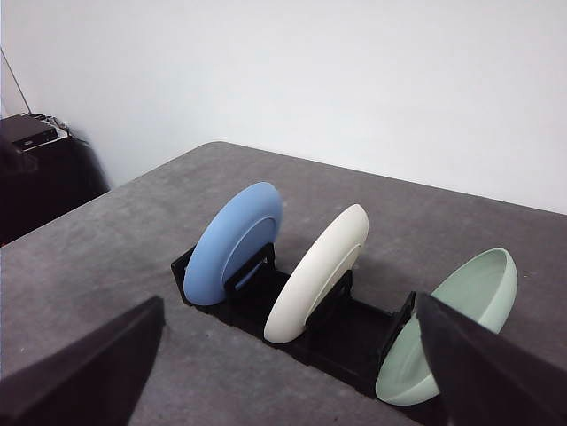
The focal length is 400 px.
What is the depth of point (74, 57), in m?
1.412
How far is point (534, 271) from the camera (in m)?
0.595
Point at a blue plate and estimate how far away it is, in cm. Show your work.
Pixel: (244, 225)
Opposite edges: (186, 296), (276, 191)
Size in the image = √((276 − 186)² + (296 − 191)²) = 138 px
Physical size ≈ 18.4 cm
Depth = focal length × physical size / size in the image = 400 × 18.4 / 138 = 53.3 cm
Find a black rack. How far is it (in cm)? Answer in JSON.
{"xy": [349, 336], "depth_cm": 53.0}
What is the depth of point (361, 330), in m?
0.536
